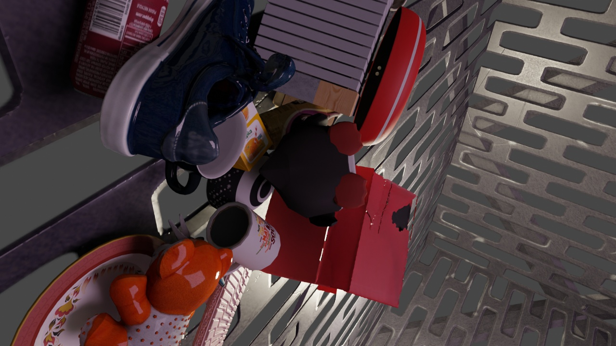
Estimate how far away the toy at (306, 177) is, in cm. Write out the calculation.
Edge pixels: (317, 113), (317, 226)
Physical size ≈ 17.1 cm
Size in pixels = 226 - 113 = 113 px
Focal length ≈ 440 px
Distance = focal length · physical size / size in pixels = 440 · 17.1 / 113 = 66.6 cm
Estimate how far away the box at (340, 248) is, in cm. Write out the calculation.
Edge pixels: (265, 214), (408, 246)
Physical size ≈ 25.0 cm
Size in pixels = √((408 - 265)² + (246 - 214)²) = 147 px
Distance = focal length · physical size / size in pixels = 440 · 25.0 / 147 = 74.8 cm
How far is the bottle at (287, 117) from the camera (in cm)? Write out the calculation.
Edge pixels: (269, 149), (336, 112)
Physical size ≈ 12.2 cm
Size in pixels = √((336 - 269)² + (149 - 112)²) = 77 px
Distance = focal length · physical size / size in pixels = 440 · 12.2 / 77 = 69.7 cm
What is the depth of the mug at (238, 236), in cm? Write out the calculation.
Edge pixels: (214, 212), (274, 260)
Physical size ≈ 11.2 cm
Size in pixels = √((274 - 214)² + (260 - 212)²) = 77 px
Distance = focal length · physical size / size in pixels = 440 · 11.2 / 77 = 64.0 cm
